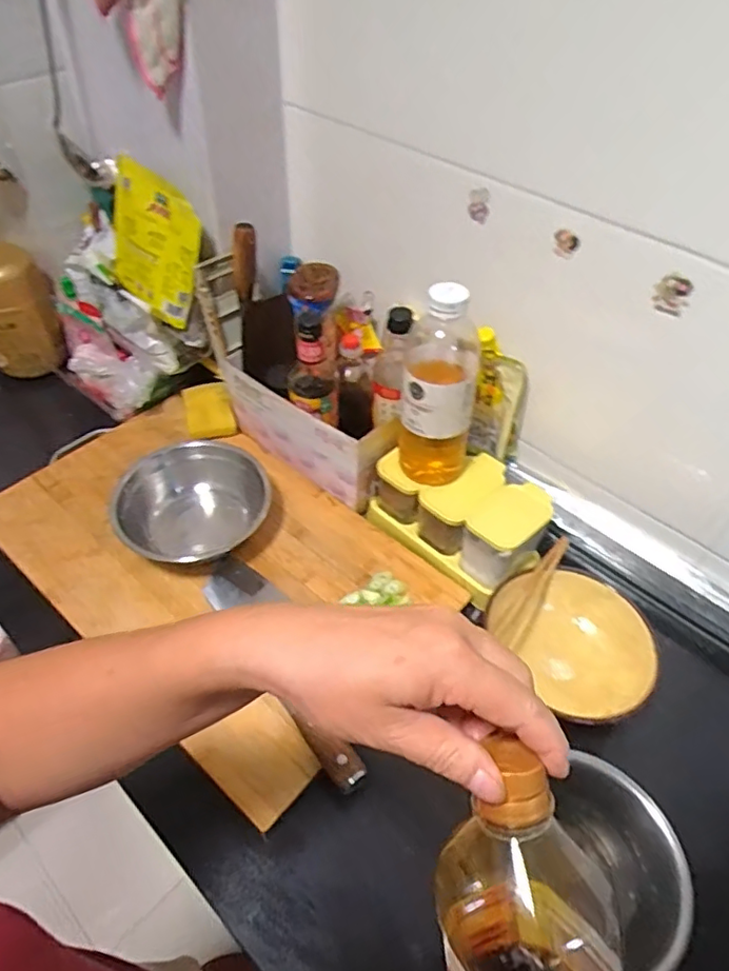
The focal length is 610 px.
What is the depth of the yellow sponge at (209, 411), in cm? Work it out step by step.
Edges: (202, 384), (215, 439)
Real size: about 8.4 cm
Apparent size = sqrt((215 - 202)^2 + (439 - 384)^2) = 57 px
Depth = focal length * real size / apparent size = 610 * 8.4 / 57 = 89.9 cm
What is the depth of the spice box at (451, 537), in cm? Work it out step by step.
Edges: (387, 452), (525, 566)
Real size: about 22.8 cm
Apparent size = sqrt((525 - 387)^2 + (566 - 452)^2) = 179 px
Depth = focal length * real size / apparent size = 610 * 22.8 / 179 = 77.7 cm
